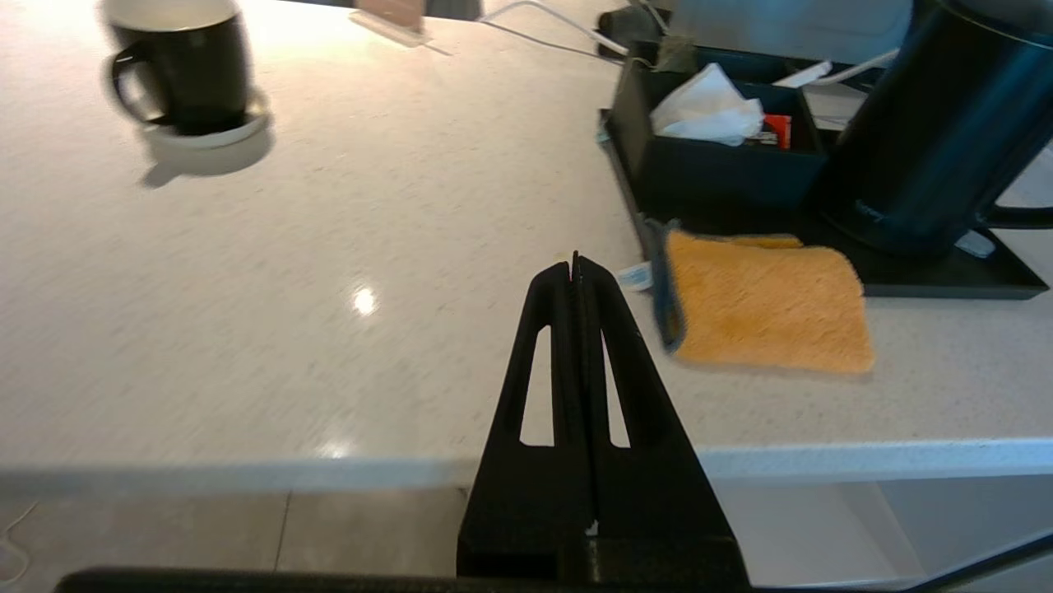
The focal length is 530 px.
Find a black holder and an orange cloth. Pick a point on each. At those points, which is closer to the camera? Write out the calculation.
Black holder: pixel (707, 169), depth ≈ 44.4 cm
Orange cloth: pixel (765, 309), depth ≈ 37.7 cm
Compare the depths: 37.7 < 44.4
Answer: orange cloth
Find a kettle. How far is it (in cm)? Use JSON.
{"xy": [938, 140], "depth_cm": 41.0}
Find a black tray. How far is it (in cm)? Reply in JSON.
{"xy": [946, 284], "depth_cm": 44.2}
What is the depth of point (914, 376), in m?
0.38
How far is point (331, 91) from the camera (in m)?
0.51
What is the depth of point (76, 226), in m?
0.36
